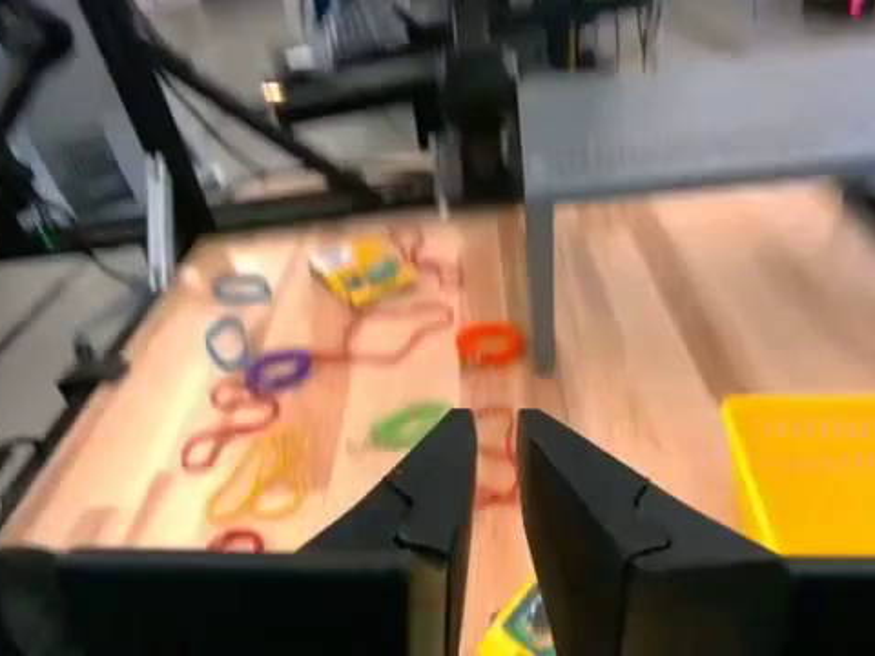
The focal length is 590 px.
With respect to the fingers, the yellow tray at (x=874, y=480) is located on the right.
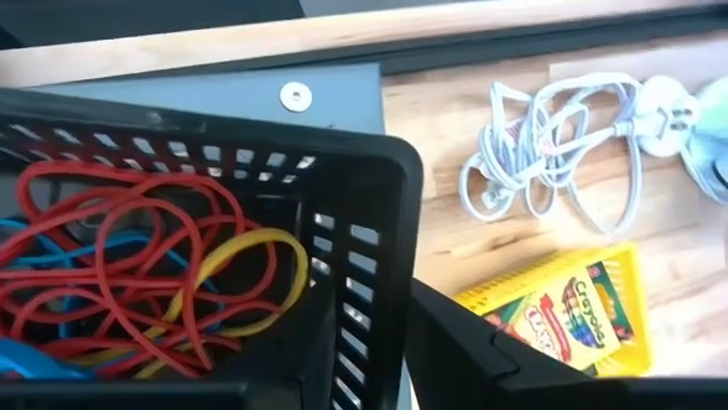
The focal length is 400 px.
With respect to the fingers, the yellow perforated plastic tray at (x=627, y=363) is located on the right.
